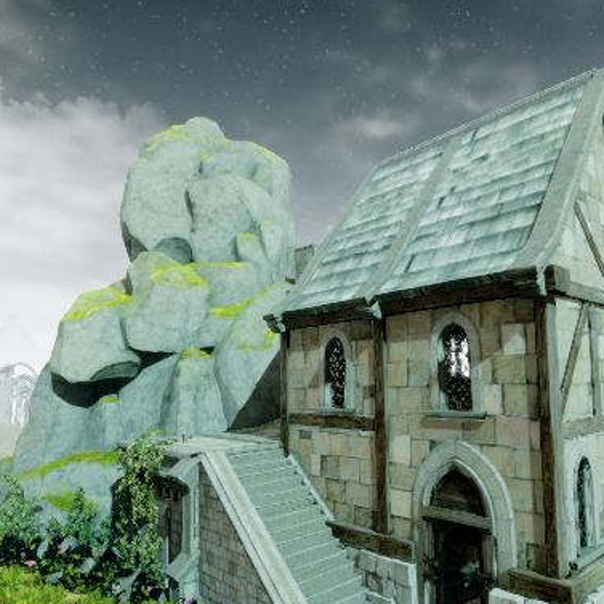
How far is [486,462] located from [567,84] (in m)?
10.4

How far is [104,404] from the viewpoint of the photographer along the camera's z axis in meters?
21.1

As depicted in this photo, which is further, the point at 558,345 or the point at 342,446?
the point at 342,446

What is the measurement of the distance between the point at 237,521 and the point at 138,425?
9.96m

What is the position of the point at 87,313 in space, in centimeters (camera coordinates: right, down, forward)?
(-800, 51, 2110)

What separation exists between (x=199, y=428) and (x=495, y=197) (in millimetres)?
13713

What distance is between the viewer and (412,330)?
462 inches

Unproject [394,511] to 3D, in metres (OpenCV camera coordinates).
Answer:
(2.21, 4.97, 11.63)

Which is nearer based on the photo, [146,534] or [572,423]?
[572,423]

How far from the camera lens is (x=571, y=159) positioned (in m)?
10.8

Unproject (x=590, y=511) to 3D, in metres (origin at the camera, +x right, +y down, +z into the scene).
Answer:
(5.90, 4.30, 9.50)

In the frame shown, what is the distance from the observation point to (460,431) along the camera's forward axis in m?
10.4

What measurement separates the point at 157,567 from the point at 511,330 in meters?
12.5

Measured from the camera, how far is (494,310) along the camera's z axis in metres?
10.1

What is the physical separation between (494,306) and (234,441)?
10.3 metres

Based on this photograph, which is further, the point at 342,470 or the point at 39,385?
the point at 39,385

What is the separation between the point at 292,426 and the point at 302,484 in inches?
66.2

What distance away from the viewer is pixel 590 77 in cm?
1270

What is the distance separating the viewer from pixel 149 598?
13.8 m

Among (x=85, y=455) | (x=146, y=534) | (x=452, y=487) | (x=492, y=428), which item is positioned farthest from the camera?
(x=85, y=455)

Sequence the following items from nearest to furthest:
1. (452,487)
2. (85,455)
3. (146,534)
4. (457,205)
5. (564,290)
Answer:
(564,290) → (452,487) → (457,205) → (146,534) → (85,455)

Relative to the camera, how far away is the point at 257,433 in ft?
59.2

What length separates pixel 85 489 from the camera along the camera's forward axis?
19.8 metres
